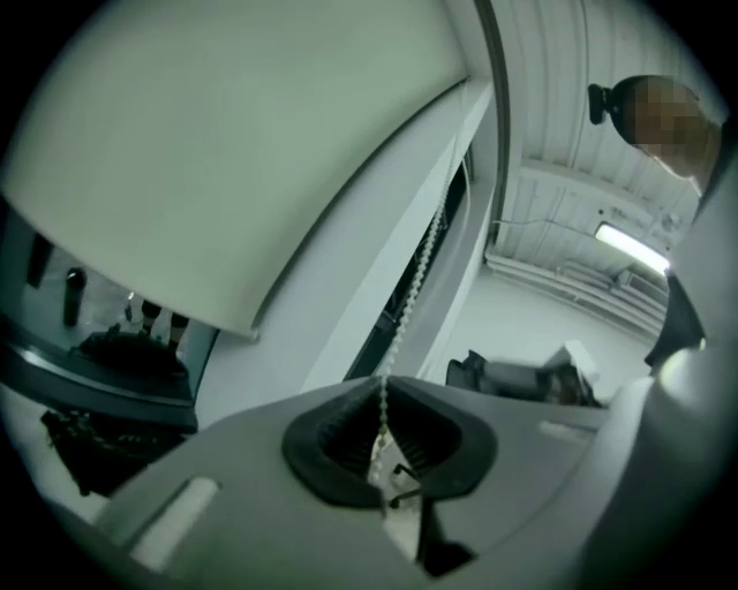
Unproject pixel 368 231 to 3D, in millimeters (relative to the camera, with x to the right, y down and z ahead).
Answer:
(-8, -92, 255)

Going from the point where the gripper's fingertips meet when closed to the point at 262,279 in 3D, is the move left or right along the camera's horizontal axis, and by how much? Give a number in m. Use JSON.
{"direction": "left", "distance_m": 0.171}

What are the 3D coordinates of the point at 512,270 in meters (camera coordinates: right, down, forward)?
(1.736, -0.267, 1.816)

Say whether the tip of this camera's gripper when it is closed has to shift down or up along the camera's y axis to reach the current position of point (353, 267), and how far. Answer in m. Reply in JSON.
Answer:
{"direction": "up", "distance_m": 0.086}

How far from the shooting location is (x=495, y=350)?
179.7cm

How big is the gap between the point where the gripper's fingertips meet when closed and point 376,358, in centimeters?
89.9

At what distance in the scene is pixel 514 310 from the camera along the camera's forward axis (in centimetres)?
187.1

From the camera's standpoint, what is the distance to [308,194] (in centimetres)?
23.9

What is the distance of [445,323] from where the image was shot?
96.2 cm

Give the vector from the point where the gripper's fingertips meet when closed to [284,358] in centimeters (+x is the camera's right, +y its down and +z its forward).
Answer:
(-13.5, 4.3, 11.2)

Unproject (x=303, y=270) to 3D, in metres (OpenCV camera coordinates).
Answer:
(-0.117, -0.036, 0.278)

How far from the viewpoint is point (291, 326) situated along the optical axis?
240 millimetres

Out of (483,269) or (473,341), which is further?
(483,269)

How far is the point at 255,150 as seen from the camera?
0.153m

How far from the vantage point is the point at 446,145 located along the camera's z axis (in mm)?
282

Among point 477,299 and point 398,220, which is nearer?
point 398,220

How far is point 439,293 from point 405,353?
0.395 metres

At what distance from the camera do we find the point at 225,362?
283 millimetres

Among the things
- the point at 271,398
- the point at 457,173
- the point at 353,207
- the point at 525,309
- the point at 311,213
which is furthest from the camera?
the point at 525,309

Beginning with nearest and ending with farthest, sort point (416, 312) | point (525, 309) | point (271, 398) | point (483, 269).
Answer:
1. point (271, 398)
2. point (416, 312)
3. point (525, 309)
4. point (483, 269)

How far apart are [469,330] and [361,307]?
222.0 cm

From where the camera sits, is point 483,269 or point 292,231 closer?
point 292,231

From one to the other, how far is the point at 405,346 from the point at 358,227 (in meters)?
0.804

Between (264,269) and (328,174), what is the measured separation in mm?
184

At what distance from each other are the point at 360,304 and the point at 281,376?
0.152 m

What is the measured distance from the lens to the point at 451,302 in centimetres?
92.1

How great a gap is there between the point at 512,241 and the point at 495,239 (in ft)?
0.797
